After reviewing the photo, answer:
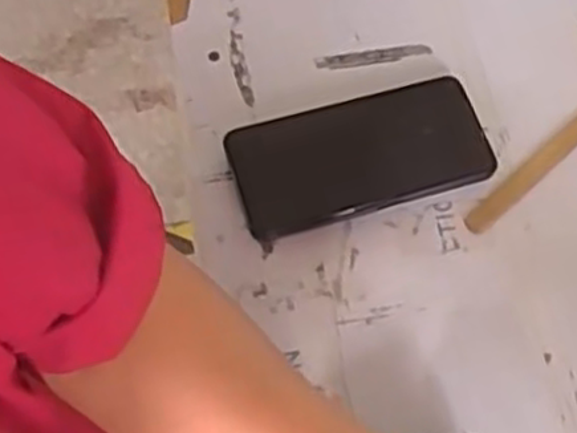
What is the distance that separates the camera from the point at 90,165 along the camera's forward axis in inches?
15.51

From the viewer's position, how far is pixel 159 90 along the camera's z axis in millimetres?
1508

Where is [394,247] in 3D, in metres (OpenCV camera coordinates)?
(0.067, 0.020, 0.558)

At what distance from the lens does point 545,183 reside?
0.570m

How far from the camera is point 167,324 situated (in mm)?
382

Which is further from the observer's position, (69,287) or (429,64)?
(429,64)

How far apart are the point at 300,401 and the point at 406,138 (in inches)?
9.75

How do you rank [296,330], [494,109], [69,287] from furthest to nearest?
[494,109], [296,330], [69,287]

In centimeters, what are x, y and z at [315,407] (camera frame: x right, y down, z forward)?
(1.1, 7.9, 36.9)

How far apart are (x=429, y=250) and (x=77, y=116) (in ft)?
0.819

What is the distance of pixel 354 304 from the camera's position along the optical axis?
545mm

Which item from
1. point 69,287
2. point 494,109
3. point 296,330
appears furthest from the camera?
point 494,109

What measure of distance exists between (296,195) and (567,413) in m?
0.208

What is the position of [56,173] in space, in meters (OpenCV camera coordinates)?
(-0.095, -0.018, 0.364)

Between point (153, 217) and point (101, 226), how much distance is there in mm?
34

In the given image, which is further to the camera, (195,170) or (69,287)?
(195,170)

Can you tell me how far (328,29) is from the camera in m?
0.618

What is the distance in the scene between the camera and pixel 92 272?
0.357m

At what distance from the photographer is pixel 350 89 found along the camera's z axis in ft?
1.950

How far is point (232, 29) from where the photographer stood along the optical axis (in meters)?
0.623

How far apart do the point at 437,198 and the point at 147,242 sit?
0.784ft

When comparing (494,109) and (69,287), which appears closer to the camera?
(69,287)

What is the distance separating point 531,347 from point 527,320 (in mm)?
17
